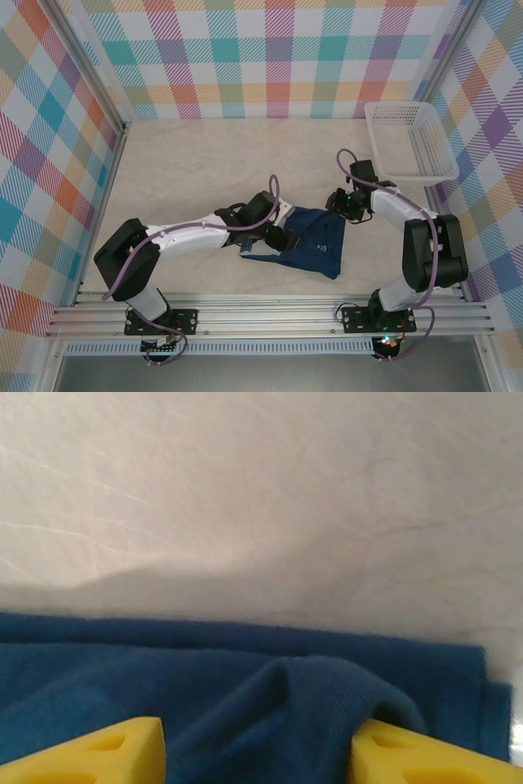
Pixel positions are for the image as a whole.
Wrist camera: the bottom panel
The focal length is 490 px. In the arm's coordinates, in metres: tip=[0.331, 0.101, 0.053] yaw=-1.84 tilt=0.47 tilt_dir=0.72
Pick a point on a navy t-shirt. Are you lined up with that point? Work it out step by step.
Navy t-shirt: at (221, 707)
Where the gripper would land: (252, 734)
Gap right in the picture ≈ -0.009 m
Gap up in the picture ≈ 0.002 m
Picture right, in the arm's axes = (cos(yaw), sin(yaw)) = (cos(-1.84), sin(-1.84)) = (-0.266, -0.964)
Picture up, in the arm's axes = (-sin(yaw), cos(yaw)) = (0.964, -0.266)
Move = gap right × picture right + gap up × picture up = -0.009 × (-0.266, -0.964) + 0.002 × (0.964, -0.266) = (0.004, 0.008) m
New position = tip + move = (0.331, 0.101) + (0.004, 0.008) = (0.335, 0.109) m
Length of the move = √(0.004² + 0.008²) = 0.009 m
Lined up (within 0.02 m)? 0.009 < 0.02, so yes
